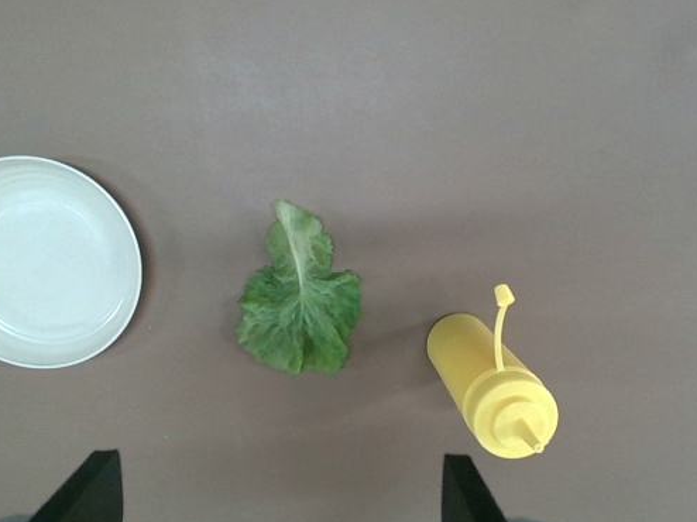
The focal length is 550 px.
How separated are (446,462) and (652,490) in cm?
58.4

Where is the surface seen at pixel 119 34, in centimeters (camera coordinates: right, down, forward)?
(-20.3, -20.0, 47.4)

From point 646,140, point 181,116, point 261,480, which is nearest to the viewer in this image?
point 181,116

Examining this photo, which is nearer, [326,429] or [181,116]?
[181,116]

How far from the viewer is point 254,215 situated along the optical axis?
0.51m

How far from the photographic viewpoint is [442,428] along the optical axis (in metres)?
0.57

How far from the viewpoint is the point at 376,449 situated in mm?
569

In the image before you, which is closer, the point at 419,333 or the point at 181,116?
the point at 181,116

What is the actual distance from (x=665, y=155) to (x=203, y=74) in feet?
1.44

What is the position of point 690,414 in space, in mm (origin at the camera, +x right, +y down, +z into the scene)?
(360, 162, 585)

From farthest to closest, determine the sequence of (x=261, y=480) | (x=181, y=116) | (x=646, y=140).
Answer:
1. (x=261, y=480)
2. (x=646, y=140)
3. (x=181, y=116)

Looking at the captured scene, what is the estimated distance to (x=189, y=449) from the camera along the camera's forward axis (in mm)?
555

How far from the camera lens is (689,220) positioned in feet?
1.78

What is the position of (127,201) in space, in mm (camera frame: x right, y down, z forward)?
(-207, -56, 502)

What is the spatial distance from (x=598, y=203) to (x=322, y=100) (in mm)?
282

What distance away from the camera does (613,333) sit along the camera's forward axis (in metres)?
0.56

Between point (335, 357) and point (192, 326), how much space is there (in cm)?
14.3

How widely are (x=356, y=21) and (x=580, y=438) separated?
1.556 feet

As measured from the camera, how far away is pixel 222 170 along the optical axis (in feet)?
1.65

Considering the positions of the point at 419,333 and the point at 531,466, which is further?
the point at 531,466

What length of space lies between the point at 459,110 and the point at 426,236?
11.9 centimetres

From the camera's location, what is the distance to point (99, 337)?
0.51 m

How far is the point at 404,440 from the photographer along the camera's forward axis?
570 millimetres
